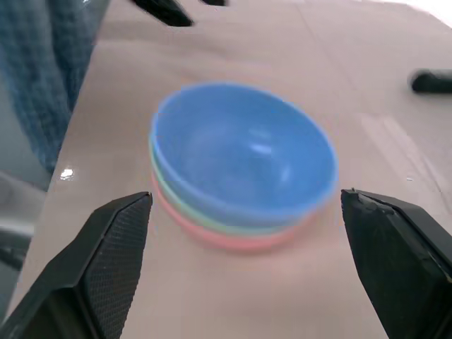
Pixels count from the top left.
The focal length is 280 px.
toward the green bowl at column 205, row 222, the camera-relative depth direction for the blue bowl at column 241, row 155: closer
the on-screen vertical direction for getting the green bowl at column 205, row 222 to the blue bowl at column 241, row 155 is up
